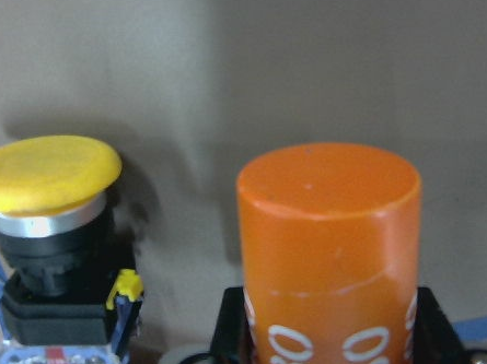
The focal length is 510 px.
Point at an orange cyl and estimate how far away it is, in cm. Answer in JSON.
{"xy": [327, 241], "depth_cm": 11.0}
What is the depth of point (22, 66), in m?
0.15
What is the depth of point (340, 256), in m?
0.11
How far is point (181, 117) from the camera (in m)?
0.15
